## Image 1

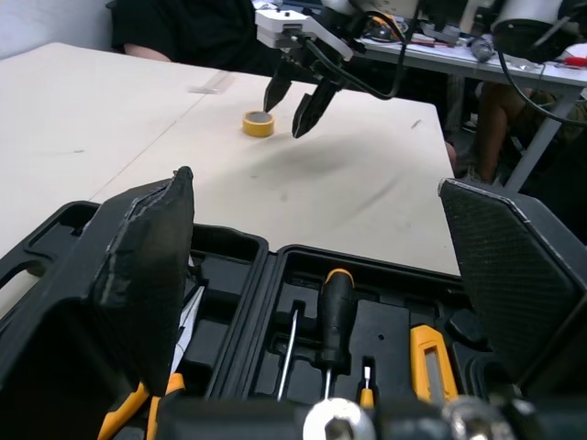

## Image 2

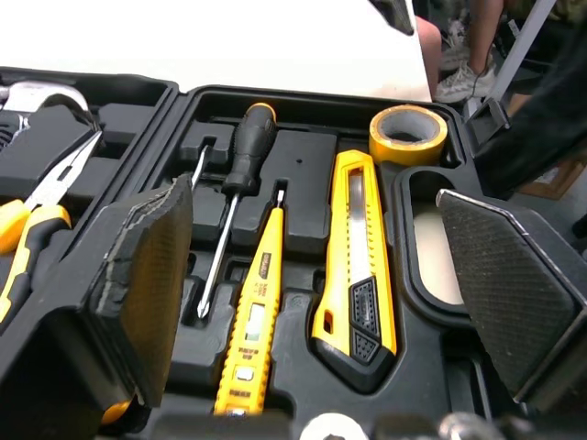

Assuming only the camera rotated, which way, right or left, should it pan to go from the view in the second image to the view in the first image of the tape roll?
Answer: right
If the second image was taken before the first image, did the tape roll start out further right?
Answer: yes
